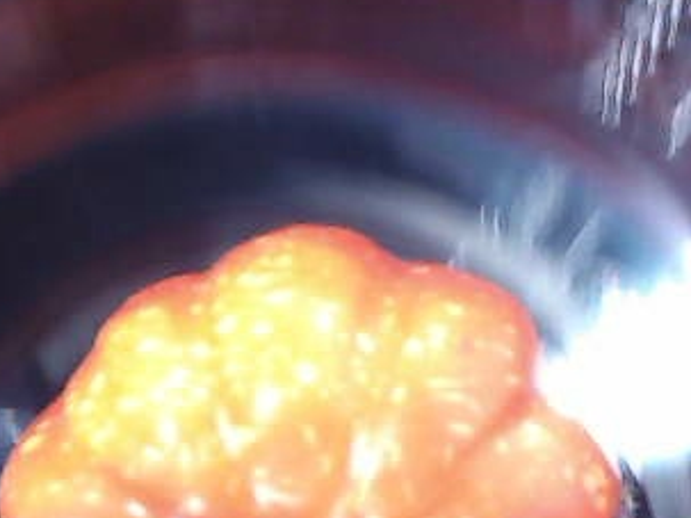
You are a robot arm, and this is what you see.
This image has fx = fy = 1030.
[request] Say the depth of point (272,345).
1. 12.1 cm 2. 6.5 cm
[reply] 1. 12.1 cm
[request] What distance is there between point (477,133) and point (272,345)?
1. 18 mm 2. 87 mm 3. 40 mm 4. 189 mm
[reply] 2. 87 mm
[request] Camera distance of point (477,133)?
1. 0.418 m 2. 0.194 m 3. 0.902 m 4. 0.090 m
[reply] 2. 0.194 m
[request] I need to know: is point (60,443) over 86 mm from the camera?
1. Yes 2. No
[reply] 1. Yes
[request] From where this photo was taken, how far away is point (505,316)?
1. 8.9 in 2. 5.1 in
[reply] 2. 5.1 in
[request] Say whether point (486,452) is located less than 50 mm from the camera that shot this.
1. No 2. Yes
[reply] 1. No
